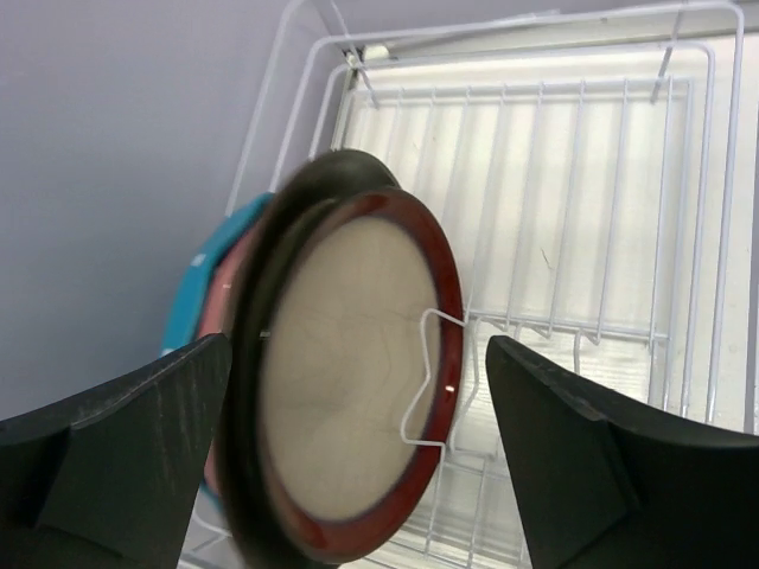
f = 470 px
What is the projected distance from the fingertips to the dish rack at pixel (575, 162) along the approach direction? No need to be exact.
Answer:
Approx. 0.23 metres.
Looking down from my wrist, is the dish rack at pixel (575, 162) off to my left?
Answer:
Nope.
